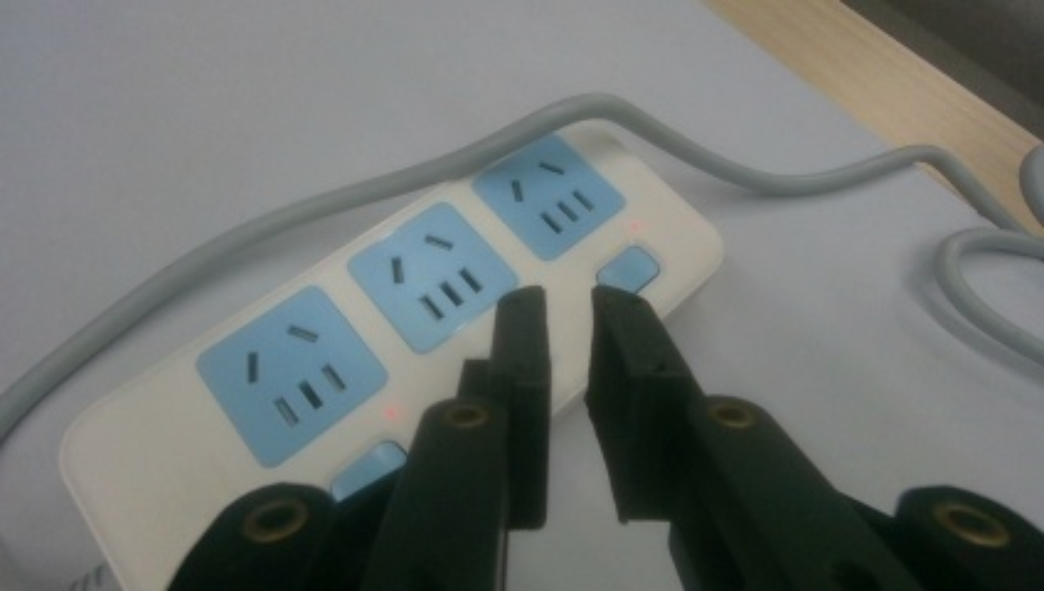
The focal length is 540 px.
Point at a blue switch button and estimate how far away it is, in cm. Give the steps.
Pixel: (631, 269)
Endpoints: (615, 259), (643, 287)
Size in the image = √((643 - 615)² + (287 - 259)²) = 40 px
Physical size ≈ 1.1 cm
Distance = focal length · physical size / size in the image = 540 · 1.1 / 40 = 14.8 cm
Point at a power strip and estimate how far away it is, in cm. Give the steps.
Pixel: (289, 400)
Endpoints: (103, 549), (670, 192)
Size in the image = √((670 - 103)² + (549 - 192)²) = 670 px
Physical size ≈ 16.4 cm
Distance = focal length · physical size / size in the image = 540 · 16.4 / 670 = 13.2 cm
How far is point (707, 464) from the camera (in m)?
0.063
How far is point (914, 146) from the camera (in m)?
0.215
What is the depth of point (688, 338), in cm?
17.4
